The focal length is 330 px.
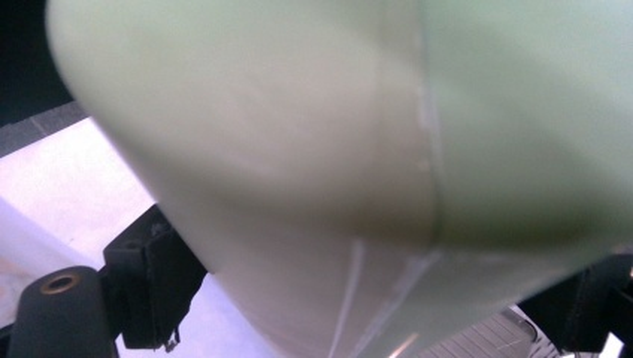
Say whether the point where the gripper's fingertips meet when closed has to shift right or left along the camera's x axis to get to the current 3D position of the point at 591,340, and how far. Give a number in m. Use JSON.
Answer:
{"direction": "right", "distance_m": 0.046}

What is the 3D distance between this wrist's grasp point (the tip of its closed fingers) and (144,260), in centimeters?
6.6

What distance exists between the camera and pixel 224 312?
27.6cm

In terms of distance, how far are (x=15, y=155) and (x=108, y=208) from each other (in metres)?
0.142

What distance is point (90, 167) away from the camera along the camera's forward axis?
0.359 m

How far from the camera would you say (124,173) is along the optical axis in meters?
0.357

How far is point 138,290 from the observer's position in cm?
6.5

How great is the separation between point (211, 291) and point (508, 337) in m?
0.259

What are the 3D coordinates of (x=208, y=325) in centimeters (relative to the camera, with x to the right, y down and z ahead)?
(-9.0, 12.3, 26.9)

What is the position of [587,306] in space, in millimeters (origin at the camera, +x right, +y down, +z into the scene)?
(52, 25, 62)

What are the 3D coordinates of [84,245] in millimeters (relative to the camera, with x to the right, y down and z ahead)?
(-220, 64, 306)

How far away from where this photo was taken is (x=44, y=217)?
1.055ft

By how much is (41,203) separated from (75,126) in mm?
112

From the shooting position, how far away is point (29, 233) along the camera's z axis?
1.021ft

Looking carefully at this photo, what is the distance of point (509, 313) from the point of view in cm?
28.5

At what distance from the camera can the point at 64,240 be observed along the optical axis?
0.308 metres

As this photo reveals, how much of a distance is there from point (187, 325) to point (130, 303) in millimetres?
235

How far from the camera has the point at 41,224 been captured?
31.7 cm

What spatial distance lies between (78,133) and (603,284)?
0.479 meters

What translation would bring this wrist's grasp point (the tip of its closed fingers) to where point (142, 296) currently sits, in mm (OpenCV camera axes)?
(-44, 17, -47)

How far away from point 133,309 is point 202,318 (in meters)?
0.233
